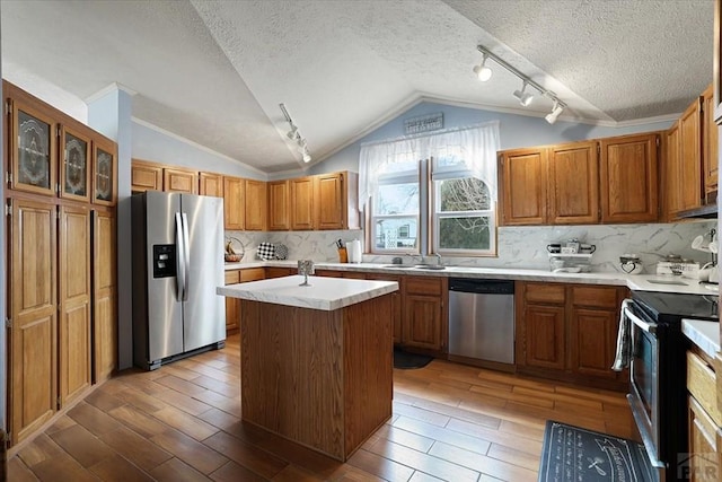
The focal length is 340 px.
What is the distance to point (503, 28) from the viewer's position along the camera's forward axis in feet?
7.41

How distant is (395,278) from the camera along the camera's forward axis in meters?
3.73

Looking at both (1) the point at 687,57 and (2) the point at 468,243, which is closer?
(1) the point at 687,57

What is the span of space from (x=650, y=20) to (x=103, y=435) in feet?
13.8

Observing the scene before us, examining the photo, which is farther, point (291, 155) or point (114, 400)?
point (291, 155)

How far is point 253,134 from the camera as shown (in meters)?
4.32

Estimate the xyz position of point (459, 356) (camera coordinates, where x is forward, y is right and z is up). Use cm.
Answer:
(336, 98, -114)

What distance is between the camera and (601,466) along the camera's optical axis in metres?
1.83

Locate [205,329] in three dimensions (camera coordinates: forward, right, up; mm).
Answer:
(3703, -1697, -962)

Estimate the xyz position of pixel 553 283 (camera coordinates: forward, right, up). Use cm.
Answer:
(295, 168, -37)

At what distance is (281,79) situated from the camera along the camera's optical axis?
333 cm

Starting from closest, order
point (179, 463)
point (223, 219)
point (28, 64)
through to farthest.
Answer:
point (179, 463), point (28, 64), point (223, 219)

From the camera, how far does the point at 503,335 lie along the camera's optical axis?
10.3 ft

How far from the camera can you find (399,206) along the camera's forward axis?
445cm

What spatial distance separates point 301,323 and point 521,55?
248 centimetres

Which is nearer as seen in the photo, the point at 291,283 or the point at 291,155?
the point at 291,283

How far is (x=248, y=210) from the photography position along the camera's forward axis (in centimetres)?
500

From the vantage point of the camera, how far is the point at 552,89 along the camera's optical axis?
116 inches

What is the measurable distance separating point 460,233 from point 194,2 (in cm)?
330

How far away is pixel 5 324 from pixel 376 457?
2.20 meters

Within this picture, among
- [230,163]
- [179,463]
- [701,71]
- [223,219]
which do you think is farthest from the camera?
[230,163]

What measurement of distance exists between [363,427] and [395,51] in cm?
297

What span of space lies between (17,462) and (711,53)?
4800 millimetres
